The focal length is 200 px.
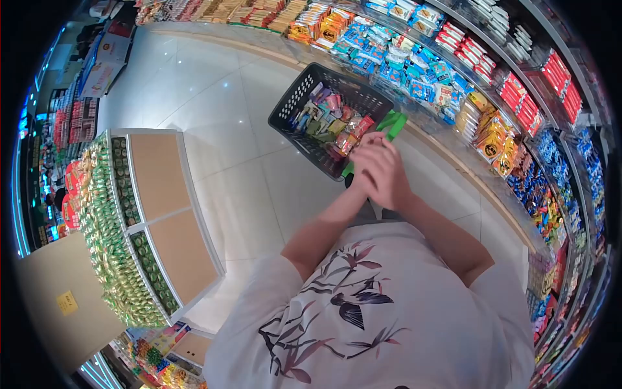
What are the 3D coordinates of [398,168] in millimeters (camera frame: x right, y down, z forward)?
(148, -54, 343)

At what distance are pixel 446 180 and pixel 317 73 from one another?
108.3cm

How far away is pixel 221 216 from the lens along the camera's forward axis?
1562 millimetres

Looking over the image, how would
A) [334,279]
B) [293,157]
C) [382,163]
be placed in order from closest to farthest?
[334,279], [382,163], [293,157]

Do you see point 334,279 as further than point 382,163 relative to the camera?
No

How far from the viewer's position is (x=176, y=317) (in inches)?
41.70

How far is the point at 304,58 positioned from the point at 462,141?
3.097 feet

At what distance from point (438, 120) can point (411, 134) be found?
473 millimetres

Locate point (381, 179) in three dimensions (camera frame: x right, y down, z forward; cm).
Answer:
(11.3, -3.3, 34.2)

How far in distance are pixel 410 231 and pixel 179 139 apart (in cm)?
199.8

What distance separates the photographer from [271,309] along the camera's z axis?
188mm

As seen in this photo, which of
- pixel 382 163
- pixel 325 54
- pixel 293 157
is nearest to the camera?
pixel 382 163

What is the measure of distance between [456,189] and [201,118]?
2.17m

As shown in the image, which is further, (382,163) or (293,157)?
(293,157)

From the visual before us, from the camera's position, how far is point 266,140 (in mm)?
1359

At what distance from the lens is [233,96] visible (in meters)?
1.38

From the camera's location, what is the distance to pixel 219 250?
1.66 m

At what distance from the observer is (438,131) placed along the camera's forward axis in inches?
32.52

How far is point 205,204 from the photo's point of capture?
5.236ft

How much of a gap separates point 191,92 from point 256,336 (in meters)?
2.16

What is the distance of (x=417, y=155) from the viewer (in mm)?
1220

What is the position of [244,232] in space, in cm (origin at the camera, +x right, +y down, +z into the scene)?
(-61.6, 28.9, 156.0)

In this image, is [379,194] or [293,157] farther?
[293,157]
